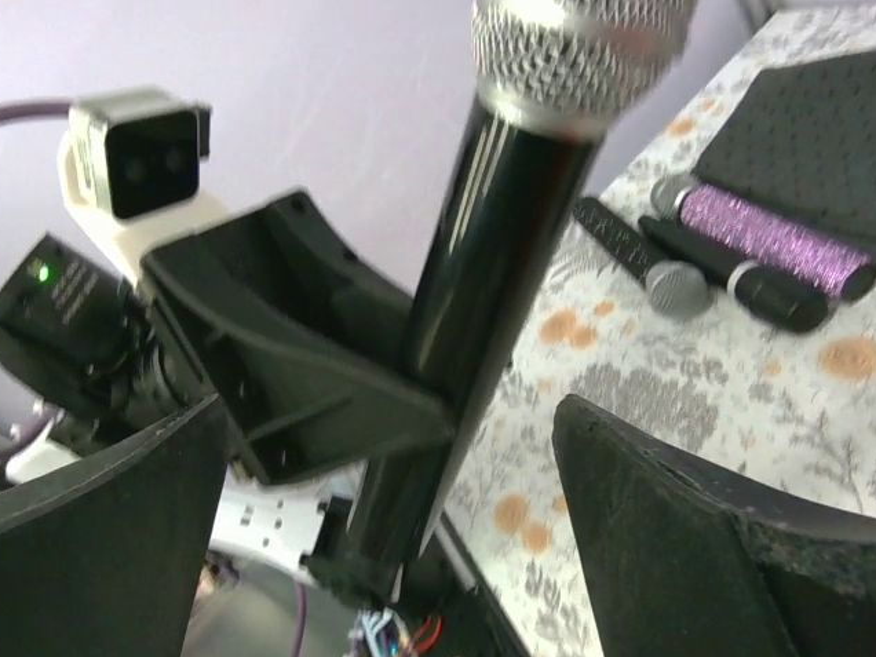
### What would the purple glitter microphone seen at (x=774, y=240) measure tip to tip? A rough figure will do.
22 centimeters

### Does the purple glitter microphone seen at (x=774, y=240) or the glossy black microphone seen at (x=570, y=54) sit farther from the camera?
the purple glitter microphone

### Next, the distance between the glossy black microphone seen at (x=570, y=54) and the purple glitter microphone seen at (x=774, y=240). A rough figure will do.
47 centimeters

